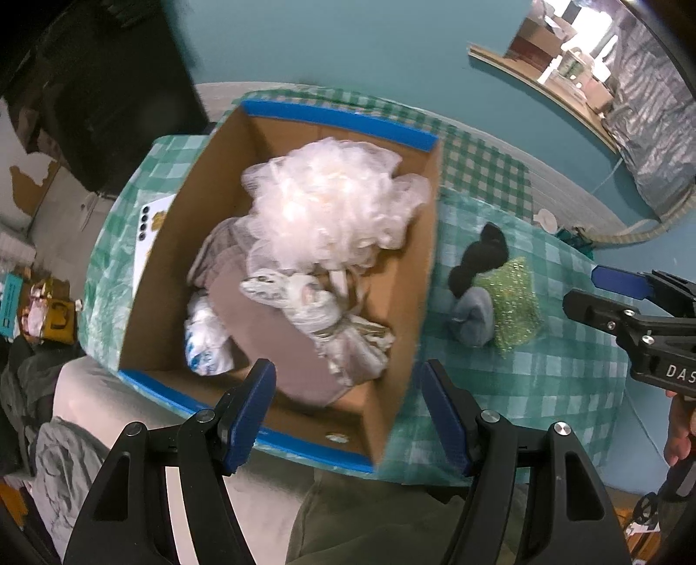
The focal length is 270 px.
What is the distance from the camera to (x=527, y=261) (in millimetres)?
326

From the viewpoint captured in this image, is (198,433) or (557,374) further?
(557,374)

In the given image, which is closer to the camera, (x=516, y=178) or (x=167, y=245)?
(x=167, y=245)

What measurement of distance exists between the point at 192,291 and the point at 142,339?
0.086 metres

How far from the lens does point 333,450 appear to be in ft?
0.570

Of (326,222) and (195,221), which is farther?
(195,221)

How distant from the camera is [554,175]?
0.748 metres

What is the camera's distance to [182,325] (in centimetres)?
25.1

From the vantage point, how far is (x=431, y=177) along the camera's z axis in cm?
22.3

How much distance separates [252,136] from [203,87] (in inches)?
37.81

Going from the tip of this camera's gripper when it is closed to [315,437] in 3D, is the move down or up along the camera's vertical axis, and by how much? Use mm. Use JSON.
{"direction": "down", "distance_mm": 85}

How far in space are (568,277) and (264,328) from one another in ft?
1.485

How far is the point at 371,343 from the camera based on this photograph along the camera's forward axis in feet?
0.737

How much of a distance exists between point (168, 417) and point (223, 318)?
562 millimetres

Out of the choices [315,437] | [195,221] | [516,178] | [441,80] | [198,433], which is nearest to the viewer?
[198,433]

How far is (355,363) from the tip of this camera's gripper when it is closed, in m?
0.089

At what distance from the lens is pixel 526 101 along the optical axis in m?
0.523

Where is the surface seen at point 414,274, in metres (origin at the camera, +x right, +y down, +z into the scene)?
(0.058, -0.016, 0.222)

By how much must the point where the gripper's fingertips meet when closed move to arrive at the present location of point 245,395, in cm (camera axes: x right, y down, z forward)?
(-3.5, 0.1, -4.7)

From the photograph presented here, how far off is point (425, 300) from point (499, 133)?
916 millimetres

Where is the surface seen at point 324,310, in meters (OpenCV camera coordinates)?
(-0.017, 0.013, 0.201)

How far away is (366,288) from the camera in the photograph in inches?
11.72

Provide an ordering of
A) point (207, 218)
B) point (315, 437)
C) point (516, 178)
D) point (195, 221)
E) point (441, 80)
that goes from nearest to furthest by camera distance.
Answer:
point (315, 437) < point (195, 221) < point (207, 218) < point (441, 80) < point (516, 178)

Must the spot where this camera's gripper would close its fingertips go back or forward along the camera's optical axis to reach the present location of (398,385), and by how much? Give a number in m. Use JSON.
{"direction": "forward", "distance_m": 0.050}

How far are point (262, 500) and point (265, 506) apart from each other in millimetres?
23

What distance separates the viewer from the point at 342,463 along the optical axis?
15.6 centimetres

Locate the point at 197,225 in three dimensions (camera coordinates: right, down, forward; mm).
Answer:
(-155, -70, 240)
